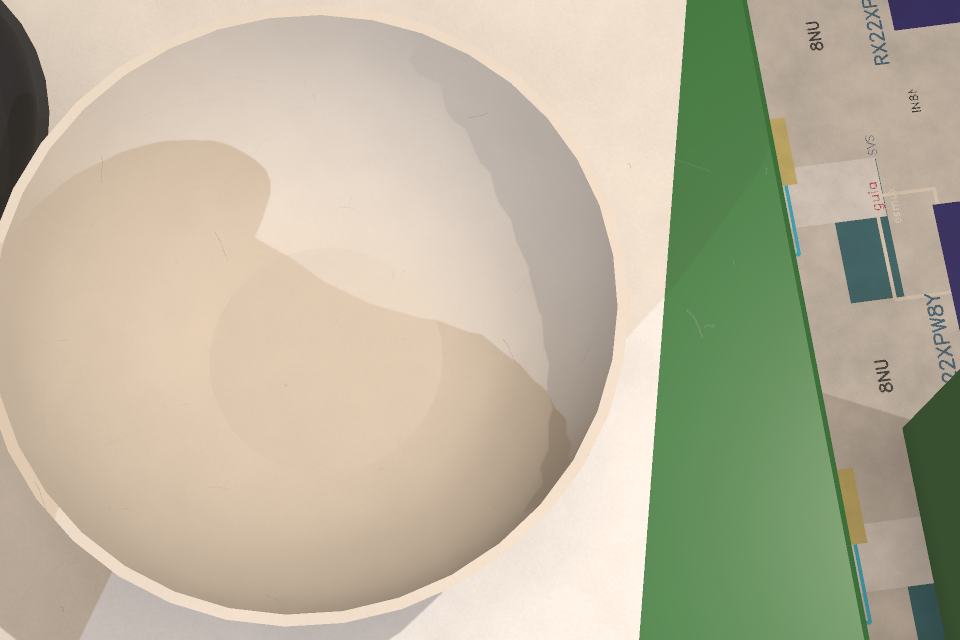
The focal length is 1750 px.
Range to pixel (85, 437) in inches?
19.3
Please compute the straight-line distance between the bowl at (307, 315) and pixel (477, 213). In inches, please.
2.4
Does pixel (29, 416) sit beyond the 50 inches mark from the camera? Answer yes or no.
no
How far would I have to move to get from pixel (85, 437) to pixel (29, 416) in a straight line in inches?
0.9
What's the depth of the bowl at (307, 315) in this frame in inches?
20.8
